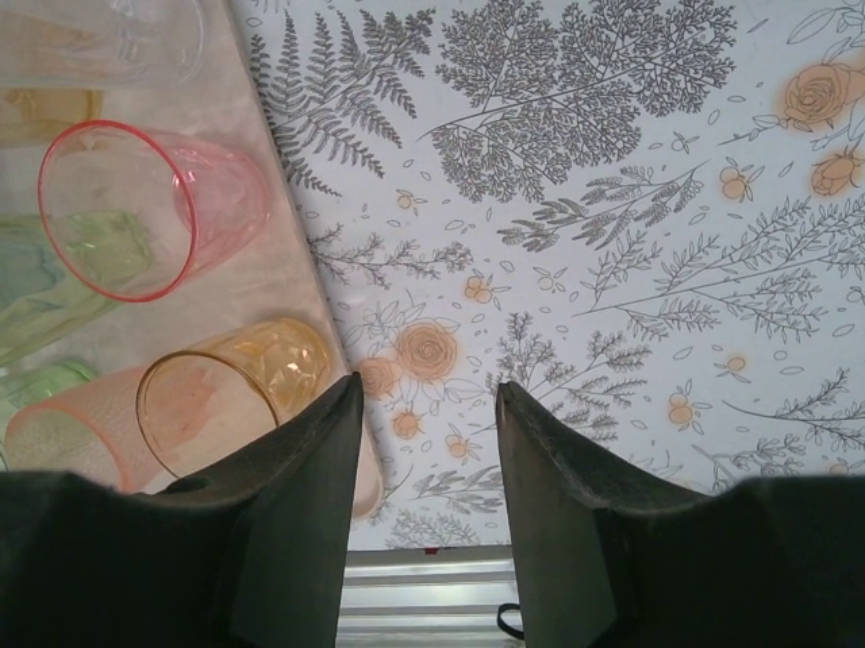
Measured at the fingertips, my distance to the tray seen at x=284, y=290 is 21.5 centimeters.
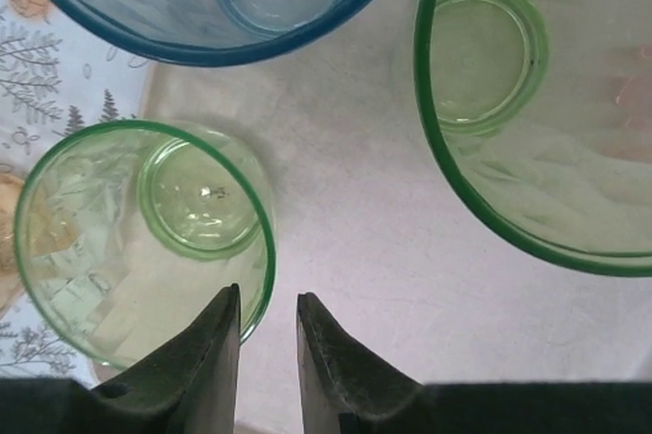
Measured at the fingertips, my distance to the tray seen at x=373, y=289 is 10.9 centimeters.
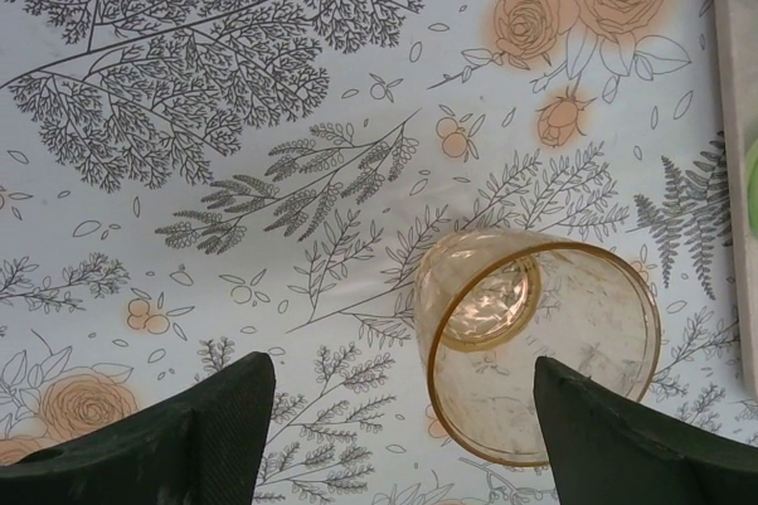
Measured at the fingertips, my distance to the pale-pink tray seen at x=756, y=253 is 19.4 centimeters.
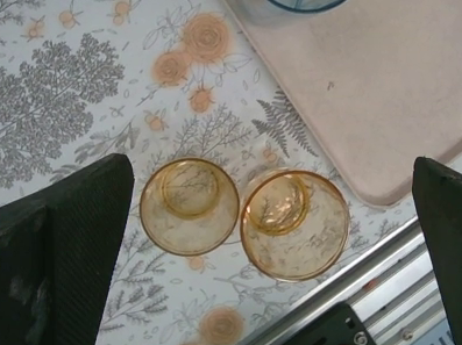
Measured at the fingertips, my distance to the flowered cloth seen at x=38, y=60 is 31.7 centimeters.
